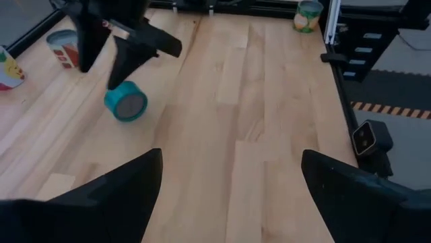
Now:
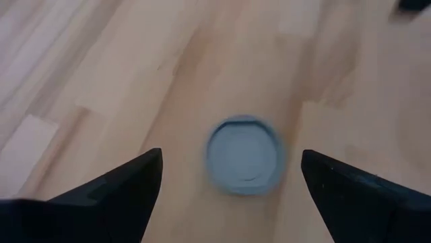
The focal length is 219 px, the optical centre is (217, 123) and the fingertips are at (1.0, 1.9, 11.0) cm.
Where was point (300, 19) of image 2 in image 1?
[229, 93]
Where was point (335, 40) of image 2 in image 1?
[251, 104]
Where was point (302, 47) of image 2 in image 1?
[232, 110]
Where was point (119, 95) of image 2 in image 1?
[118, 152]
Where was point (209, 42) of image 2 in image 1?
[174, 113]
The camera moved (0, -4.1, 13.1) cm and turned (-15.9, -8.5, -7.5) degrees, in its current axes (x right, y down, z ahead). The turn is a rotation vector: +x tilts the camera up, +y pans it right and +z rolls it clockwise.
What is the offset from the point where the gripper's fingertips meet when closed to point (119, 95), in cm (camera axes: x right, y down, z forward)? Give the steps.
In image 1: (118, 152)
Lens distortion: small
With the camera's turn undone = (118, 152) rotated by (15.9, 8.5, 7.5) degrees = (155, 80)
Disparity in x = 155 - 119 = 36 px
Pixels from centre = 155 - 217 = -62 px
Depth = (focal length * move right - pixels from centre * move ahead) / disparity = (219 * 0 - (-62) * 13.1) / 36 = (0 - (-812.2)) / 36 = 812.2 / 36 = 22.6 cm
Right of the camera = (x - centre x) * depth / focal length = (119 - 217) * 22.6 / 219 = -10.1 cm
Down from the camera = (y - centre y) * depth / focal length = (95 - 123) * 22.6 / 219 = -2.9 cm
Offset = (right, down, depth) - fingertips = (-10.1, -2.9, 22.6) - (1.0, 1.9, 11.0) = (-11.1, -4.8, 11.6) cm
Is that point where the fingertips would close? no
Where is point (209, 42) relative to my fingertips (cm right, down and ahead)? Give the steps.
In image 1: (174, 113)
Lens distortion: small
With the camera's turn undone = (174, 113) rotated by (15.9, 8.5, 7.5) degrees = (212, 47)
Disparity in y = 47 - 42 = 5 px, too small to triangulate
Depth by eye ≈ 24.8 cm
Right of the camera = (x - centre x) * depth / focal length = (209 - 217) * 24.8 / 219 = -0.9 cm
Down from the camera = (y - centre y) * depth / focal length = (42 - 123) * 24.8 / 219 = -9.2 cm
Offset = (right, down, depth) - fingertips = (-0.9, -9.2, 24.8) - (1.0, 1.9, 11.0) = (-1.9, -11.1, 13.8) cm
Is that point where the fingertips would close? no
